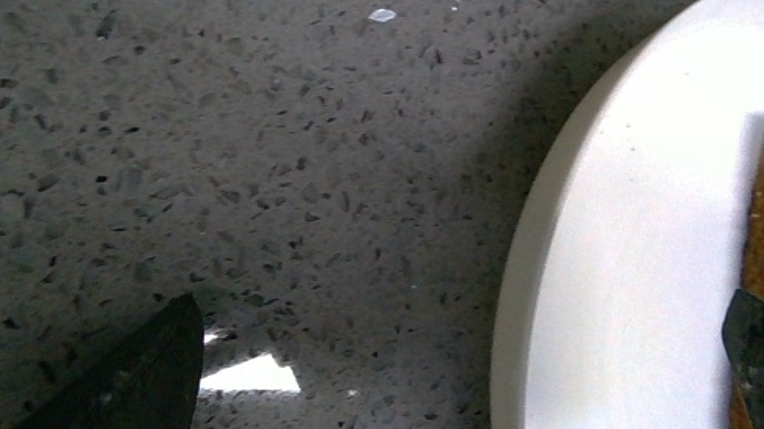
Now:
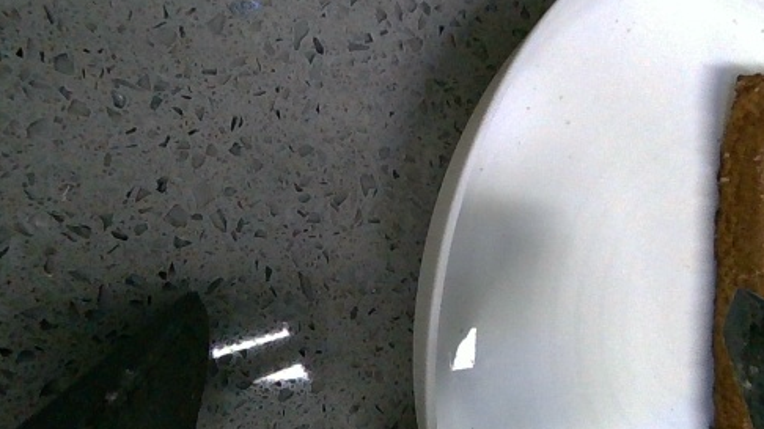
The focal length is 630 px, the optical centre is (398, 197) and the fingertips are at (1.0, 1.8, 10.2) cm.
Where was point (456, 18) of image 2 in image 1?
[549, 46]
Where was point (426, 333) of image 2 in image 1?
[526, 311]
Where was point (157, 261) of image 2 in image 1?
[290, 232]
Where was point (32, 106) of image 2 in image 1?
[206, 80]
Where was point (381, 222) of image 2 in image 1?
[472, 219]
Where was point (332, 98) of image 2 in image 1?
[445, 104]
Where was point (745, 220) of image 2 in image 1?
out of view
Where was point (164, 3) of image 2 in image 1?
[320, 4]
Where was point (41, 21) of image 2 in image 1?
[222, 7]
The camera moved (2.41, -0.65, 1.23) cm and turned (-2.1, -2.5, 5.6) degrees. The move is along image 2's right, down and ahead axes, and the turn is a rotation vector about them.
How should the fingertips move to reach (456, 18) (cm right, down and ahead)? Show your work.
Match in image 1: (549, 46)
Lens distortion: small
Corrected for the turn = (549, 46) rotated by (2.1, 2.5, -5.6) degrees = (563, 4)
Disparity in x = 563 − 456 = 107 px
Pixels from centre = 563 − 398 = 165 px
Depth = (focal length × move right − pixels from centre × move ahead) ÷ disparity = (630 × 2.41 − 165 × 1.23) ÷ 107 = (1518.3 − 202.95) ÷ 107 = 1315.35 ÷ 107 = 12.3 cm
Right of the camera = (x − centre x) × depth ÷ focal length = (456 − 398) × 12.3 ÷ 630 = 1.1 cm
Down from the camera = (y − centre y) × depth ÷ focal length = (18 − 197) × 12.3 ÷ 630 = -3.5 cm
Offset = (right, down, depth) − fingertips = (1.1, -3.5, 12.3) − (1.0, 1.8, 10.2) = (0.1, -5.3, 2.1) cm
Between the fingers? no
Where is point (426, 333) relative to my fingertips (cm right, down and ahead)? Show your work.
Match in image 1: (526, 311)
Lens distortion: small
Corrected for the turn = (526, 311) rotated by (2.1, 2.5, -5.6) degrees = (564, 274)
Disparity in x = 564 − 426 = 138 px
Pixels from centre = 564 − 398 = 166 px
Depth = (focal length × move right − pixels from centre × move ahead) ÷ disparity = (630 × 2.41 − 166 × 1.23) ÷ 138 = (1518.3 − 204.18) ÷ 138 = 1314.12 ÷ 138 = 9.5 cm
Right of the camera = (x − centre x) × depth ÷ focal length = (426 − 398) × 9.5 ÷ 630 = 0.4 cm
Down from the camera = (y − centre y) × depth ÷ focal length = (333 − 197) × 9.5 ÷ 630 = 2.1 cm
Offset = (right, down, depth) − fingertips = (0.4, 2.1, 9.5) − (1.0, 1.8, 10.2) = (-0.6, 0.3, -0.7) cm
Between the fingers? yes
